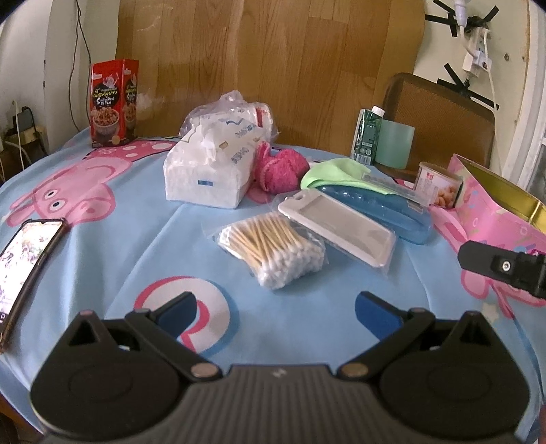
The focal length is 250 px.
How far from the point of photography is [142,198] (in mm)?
257

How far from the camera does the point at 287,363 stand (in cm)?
13.5

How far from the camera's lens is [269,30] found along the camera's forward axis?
0.423 metres

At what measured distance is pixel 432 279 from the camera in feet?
0.676

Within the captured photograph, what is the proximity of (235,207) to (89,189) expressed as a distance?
20.6 centimetres

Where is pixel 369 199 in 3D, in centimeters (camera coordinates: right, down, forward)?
(9.6, -3.7, 26.0)

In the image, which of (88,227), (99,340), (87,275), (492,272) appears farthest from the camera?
(88,227)

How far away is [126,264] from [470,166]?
25.27 inches

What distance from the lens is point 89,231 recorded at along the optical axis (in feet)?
0.639

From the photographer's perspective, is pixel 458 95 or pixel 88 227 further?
pixel 458 95

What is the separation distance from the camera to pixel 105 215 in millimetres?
222

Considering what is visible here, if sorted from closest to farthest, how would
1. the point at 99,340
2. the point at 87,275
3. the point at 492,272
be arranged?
1. the point at 99,340
2. the point at 492,272
3. the point at 87,275

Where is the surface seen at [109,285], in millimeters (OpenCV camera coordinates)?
(-128, 38, 158)

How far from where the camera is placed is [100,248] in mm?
184

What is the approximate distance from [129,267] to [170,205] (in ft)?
0.316

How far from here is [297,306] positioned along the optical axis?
170 millimetres

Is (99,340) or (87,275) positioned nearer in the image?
(99,340)

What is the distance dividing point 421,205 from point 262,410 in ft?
0.912

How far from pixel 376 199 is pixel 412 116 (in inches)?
15.42

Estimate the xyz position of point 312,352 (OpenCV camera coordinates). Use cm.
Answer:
(2.0, 7.1, 14.2)

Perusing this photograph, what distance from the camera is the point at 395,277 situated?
20.5cm

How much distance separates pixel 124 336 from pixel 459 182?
0.457 m

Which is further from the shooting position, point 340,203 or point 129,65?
point 129,65
